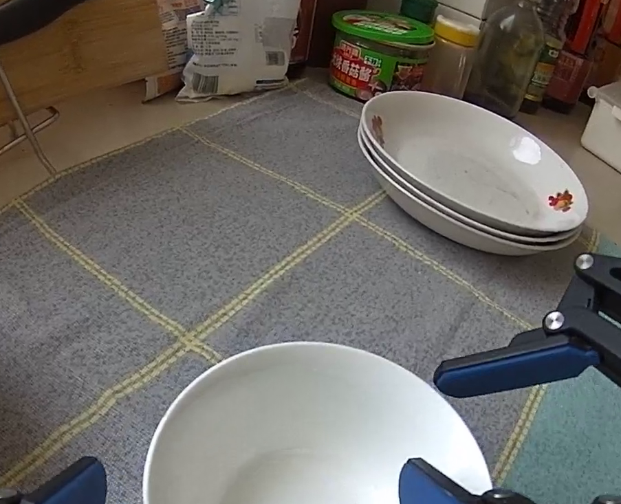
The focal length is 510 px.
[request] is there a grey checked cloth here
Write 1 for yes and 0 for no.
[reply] 1
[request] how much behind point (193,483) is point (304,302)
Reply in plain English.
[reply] Just about 13.3cm.
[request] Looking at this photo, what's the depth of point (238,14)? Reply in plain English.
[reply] I'd say 42.3cm.
